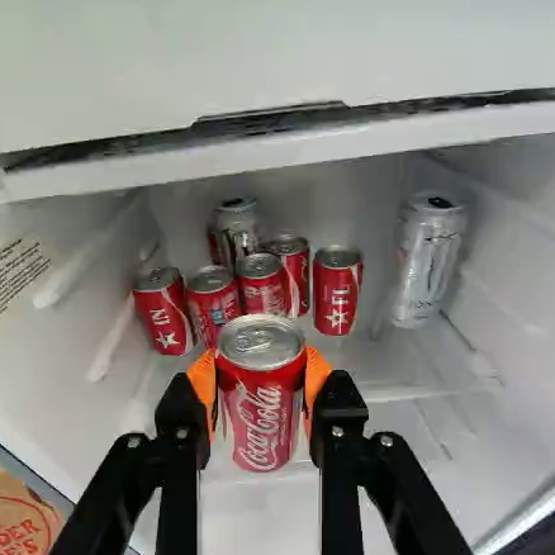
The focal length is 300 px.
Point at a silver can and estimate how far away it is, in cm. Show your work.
Location: (427, 261)
Opposite edges: (409, 329), (442, 197)
Size in pixels = √((442 - 409)² + (329 - 197)²) = 136 px
True size ≈ 15.4 cm
Depth = focal length · true size / size in pixels = 300 · 15.4 / 136 = 34.0 cm
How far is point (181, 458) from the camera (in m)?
0.12
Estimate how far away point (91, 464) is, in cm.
25.9
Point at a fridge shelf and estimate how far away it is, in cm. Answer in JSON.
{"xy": [378, 361], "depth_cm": 53.4}
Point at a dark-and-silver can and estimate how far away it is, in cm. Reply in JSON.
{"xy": [235, 226], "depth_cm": 36.3}
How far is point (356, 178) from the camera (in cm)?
44.9
